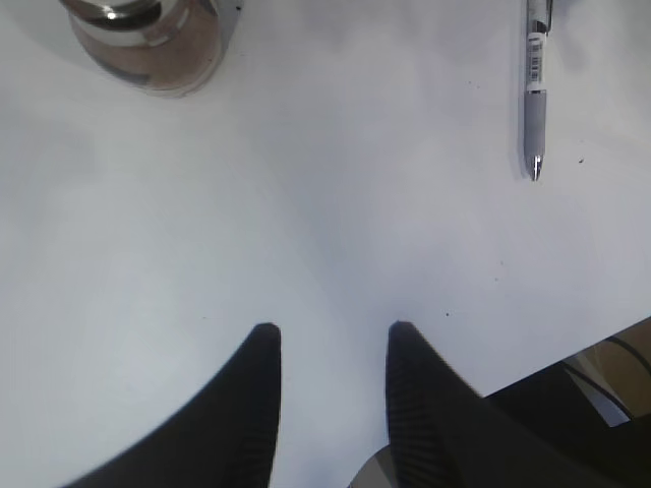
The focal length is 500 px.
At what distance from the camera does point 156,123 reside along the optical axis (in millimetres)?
277

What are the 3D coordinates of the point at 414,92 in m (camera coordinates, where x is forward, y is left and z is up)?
(0.302, -0.054, 0.081)

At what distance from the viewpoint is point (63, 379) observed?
0.293m

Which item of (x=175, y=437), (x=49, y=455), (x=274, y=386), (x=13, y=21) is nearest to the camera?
(x=175, y=437)

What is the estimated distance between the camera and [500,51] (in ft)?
1.009

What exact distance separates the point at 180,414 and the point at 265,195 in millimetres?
221

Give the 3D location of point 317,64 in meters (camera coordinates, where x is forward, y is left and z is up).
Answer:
(0.288, 0.004, 0.093)

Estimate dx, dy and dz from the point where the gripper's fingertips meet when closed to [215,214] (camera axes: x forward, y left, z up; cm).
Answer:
(17.2, 6.7, 3.9)

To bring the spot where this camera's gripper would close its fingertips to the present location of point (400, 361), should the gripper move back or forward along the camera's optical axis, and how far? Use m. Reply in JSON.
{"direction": "back", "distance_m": 0.019}

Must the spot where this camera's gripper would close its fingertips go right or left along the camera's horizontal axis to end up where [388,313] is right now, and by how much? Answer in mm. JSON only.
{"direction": "right", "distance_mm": 38}

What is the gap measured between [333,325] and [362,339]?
22 mm

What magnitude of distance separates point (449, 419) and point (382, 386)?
0.269m

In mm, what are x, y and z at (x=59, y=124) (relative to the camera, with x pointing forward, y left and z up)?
(268, 141, 54)

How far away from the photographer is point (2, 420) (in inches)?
11.45

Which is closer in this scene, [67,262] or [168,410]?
[67,262]

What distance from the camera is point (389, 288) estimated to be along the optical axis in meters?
0.322

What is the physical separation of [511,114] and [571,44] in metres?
0.057

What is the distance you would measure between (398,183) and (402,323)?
9.3cm

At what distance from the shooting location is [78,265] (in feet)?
0.928

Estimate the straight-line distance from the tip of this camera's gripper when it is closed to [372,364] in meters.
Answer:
0.220

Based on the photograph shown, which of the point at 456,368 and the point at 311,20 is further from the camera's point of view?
the point at 456,368

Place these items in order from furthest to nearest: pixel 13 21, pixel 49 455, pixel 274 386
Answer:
1. pixel 49 455
2. pixel 13 21
3. pixel 274 386

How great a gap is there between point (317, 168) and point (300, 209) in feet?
0.089

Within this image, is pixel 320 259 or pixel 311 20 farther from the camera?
pixel 320 259

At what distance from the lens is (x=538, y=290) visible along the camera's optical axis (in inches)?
13.56

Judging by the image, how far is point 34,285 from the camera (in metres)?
0.280

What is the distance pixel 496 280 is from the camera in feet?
1.105
